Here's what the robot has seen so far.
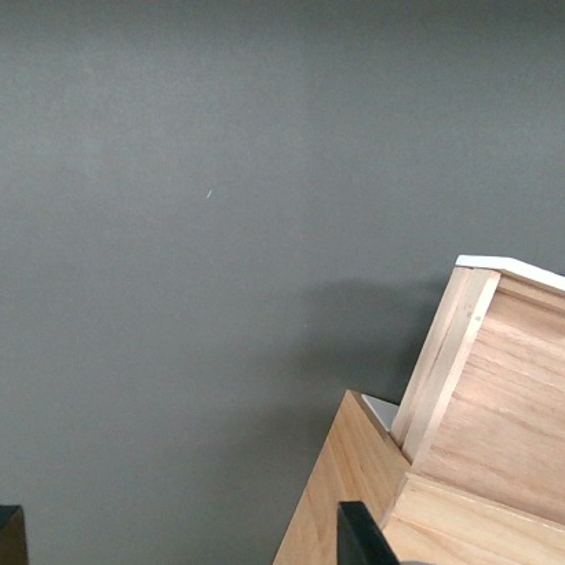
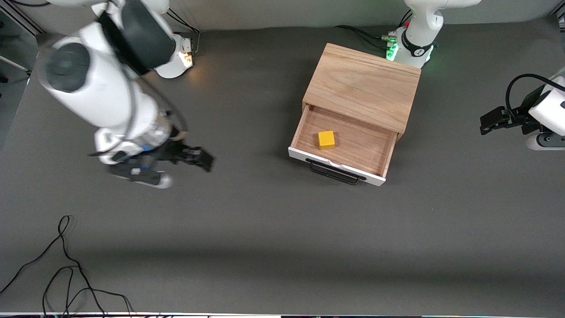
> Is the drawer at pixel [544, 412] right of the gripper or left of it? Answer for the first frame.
right
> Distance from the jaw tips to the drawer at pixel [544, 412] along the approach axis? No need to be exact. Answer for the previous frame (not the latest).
29cm
